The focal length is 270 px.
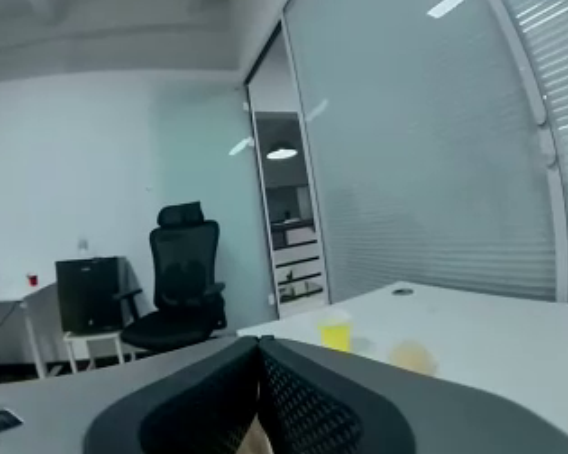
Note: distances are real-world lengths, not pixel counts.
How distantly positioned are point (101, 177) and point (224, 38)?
1.762 metres

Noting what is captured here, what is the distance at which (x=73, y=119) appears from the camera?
5.473 ft

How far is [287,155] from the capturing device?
2450 millimetres

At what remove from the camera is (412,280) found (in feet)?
3.039

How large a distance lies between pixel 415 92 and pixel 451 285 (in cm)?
62.0

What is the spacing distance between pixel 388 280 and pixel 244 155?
1.630 m

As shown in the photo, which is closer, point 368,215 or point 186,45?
point 368,215

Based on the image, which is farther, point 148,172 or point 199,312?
point 148,172

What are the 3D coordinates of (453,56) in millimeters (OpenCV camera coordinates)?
(497, -474, 624)

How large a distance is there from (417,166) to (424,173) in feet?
0.124

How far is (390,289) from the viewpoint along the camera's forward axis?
855 mm

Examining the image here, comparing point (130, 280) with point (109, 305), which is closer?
point (109, 305)

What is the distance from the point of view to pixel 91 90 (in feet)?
5.674

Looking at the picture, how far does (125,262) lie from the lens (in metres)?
1.813

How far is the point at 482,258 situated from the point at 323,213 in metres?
0.832

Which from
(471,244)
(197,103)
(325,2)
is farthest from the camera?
(197,103)

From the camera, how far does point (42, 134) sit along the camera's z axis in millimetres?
1568

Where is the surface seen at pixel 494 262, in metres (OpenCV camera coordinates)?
(0.568, 0.105, 0.640)

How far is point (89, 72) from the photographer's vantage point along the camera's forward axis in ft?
5.658

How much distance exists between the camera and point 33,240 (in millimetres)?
1535

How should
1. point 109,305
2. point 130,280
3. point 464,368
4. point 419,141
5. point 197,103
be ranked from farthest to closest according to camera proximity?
point 197,103, point 130,280, point 109,305, point 419,141, point 464,368

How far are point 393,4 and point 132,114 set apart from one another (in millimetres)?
1974

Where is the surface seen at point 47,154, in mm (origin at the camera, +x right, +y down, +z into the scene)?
(-1794, -520, 1586)
